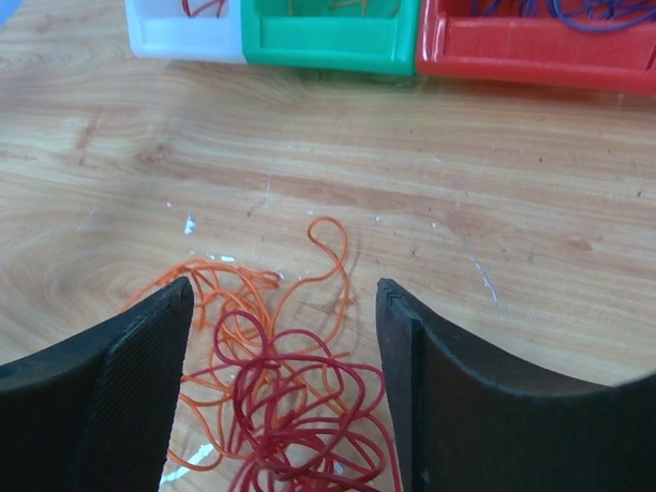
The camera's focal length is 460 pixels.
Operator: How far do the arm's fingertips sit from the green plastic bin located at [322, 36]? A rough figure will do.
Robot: 18 centimetres
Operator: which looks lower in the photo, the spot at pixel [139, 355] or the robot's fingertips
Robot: the spot at pixel [139, 355]
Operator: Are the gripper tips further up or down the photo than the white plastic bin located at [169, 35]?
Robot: down
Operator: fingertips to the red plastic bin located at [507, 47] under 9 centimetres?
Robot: no
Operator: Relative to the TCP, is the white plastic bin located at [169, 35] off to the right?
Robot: no
